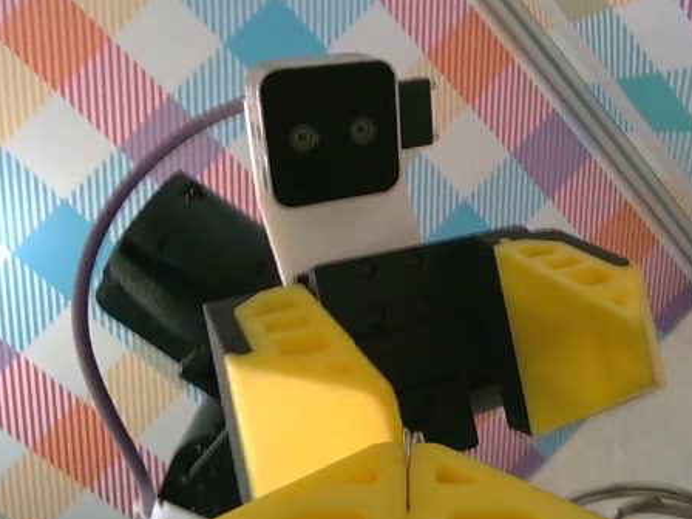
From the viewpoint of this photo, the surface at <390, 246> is 0.20 m away.
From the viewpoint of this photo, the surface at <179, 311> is 0.26 m away.
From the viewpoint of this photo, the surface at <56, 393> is 0.78 m away.
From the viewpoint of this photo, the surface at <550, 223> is 0.83 m away.
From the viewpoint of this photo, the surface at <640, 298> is 0.13 m away.
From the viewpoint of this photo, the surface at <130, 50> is 0.71 m away.
